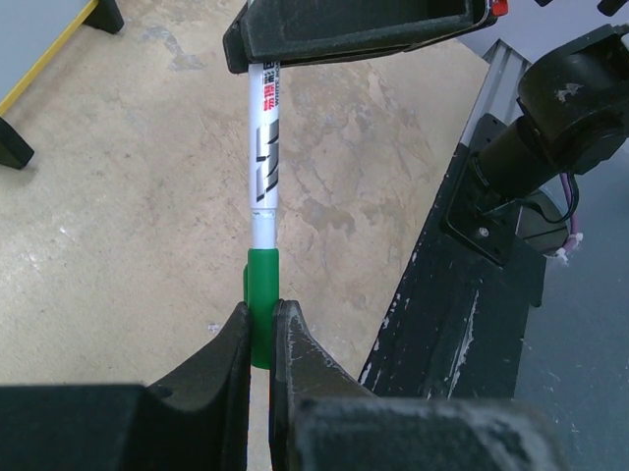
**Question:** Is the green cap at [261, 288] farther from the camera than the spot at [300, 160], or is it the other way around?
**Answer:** spot at [300, 160]

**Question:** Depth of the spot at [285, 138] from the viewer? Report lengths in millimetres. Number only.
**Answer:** 354

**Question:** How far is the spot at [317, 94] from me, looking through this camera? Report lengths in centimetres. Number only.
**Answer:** 39.9

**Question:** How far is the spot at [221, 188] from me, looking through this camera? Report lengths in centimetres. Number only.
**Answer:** 30.2

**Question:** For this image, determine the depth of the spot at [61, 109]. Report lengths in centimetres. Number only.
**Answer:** 27.8

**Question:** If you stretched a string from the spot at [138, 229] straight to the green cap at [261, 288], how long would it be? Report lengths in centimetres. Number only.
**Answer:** 15.7

